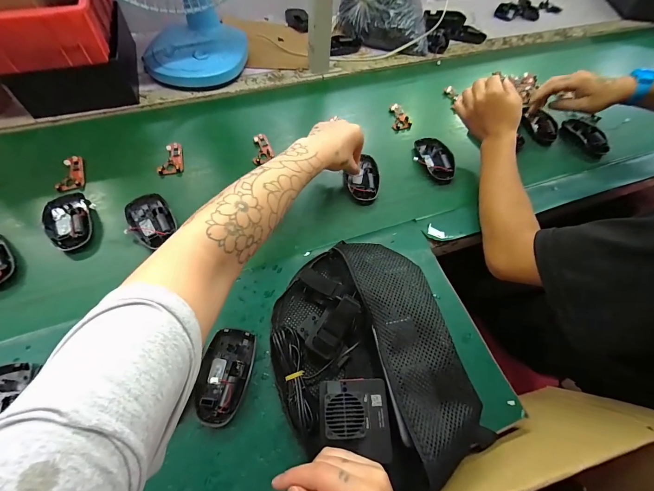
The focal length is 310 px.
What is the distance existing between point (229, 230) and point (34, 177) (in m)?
0.488

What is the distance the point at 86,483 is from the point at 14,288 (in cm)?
42.9

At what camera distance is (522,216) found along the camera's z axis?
1.449ft

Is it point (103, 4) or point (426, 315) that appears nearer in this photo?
point (426, 315)

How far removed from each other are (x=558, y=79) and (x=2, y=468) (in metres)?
0.834

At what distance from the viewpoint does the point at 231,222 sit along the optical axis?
267 mm

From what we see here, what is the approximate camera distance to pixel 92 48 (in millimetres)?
512

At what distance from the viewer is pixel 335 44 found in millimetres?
764

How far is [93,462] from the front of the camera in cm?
14.0

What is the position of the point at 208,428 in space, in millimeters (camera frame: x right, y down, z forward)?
(-132, 205, 351)

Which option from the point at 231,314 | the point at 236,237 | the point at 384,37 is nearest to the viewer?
the point at 236,237

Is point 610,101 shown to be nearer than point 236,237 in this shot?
No

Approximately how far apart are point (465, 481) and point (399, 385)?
4.62 inches

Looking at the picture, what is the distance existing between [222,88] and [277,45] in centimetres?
20.8

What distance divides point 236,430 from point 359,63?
75.9 centimetres

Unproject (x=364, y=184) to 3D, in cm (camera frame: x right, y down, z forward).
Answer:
(6.4, -10.3, 53.3)

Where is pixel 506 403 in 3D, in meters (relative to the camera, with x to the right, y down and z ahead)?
(0.220, 0.194, 0.385)

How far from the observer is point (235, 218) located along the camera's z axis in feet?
0.888

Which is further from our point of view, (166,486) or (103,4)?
(103,4)

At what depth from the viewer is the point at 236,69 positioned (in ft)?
2.169

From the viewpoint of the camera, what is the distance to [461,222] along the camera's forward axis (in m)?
0.514

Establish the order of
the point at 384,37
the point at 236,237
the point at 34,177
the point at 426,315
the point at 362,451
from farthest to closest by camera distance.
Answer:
the point at 384,37, the point at 34,177, the point at 426,315, the point at 362,451, the point at 236,237

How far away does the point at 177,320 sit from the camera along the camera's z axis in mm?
202
